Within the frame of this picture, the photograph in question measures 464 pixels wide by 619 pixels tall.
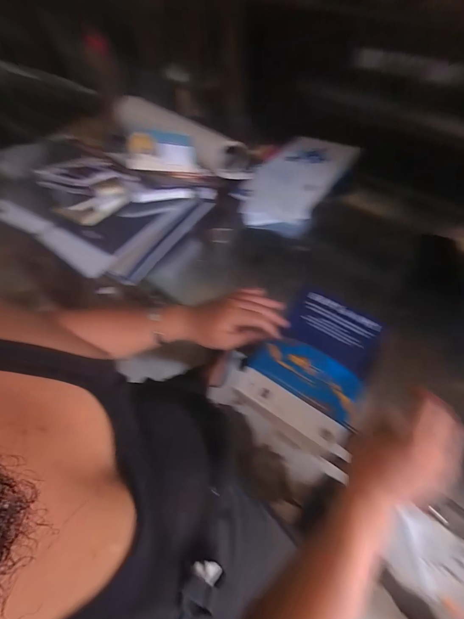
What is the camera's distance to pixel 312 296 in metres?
0.494

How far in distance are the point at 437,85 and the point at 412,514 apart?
1.192m

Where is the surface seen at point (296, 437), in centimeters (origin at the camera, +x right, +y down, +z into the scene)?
(8.8, 17.4, 38.3)

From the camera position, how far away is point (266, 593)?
300mm

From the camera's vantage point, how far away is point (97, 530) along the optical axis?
0.179 meters

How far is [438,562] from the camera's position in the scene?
881mm

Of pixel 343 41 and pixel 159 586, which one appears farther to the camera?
pixel 343 41

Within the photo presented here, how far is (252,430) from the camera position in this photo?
1.147 meters

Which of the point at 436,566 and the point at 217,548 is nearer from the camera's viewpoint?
the point at 217,548

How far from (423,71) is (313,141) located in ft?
0.835

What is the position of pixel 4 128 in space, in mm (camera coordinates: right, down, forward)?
(-878, -697, 1085)

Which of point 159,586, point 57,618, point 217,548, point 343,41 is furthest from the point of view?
point 343,41

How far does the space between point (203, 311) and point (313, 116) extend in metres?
0.594

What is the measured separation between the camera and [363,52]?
492mm

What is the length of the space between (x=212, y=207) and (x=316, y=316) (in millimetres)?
381

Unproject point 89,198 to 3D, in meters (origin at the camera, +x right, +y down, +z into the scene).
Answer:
(-0.283, -0.220, 0.560)

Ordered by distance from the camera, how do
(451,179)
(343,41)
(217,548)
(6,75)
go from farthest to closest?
(6,75)
(451,179)
(343,41)
(217,548)

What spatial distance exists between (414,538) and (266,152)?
50.30 inches

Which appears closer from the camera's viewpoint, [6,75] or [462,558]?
[462,558]

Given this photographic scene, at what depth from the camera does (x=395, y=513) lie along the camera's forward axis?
3.048 feet

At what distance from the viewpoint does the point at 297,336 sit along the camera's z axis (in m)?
0.457

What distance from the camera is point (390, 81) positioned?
1.775ft

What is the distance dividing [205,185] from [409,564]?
1.256 meters
